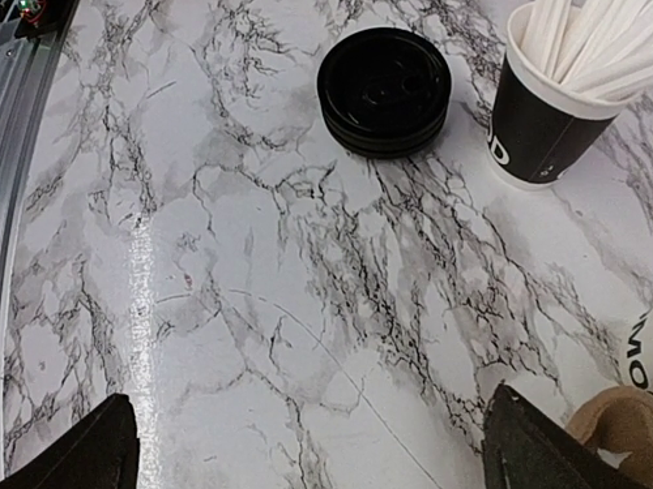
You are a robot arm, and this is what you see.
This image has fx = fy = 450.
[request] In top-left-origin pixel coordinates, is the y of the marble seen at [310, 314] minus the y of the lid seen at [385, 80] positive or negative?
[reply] positive
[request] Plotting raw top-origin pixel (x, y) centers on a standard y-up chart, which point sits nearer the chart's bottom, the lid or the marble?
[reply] the lid
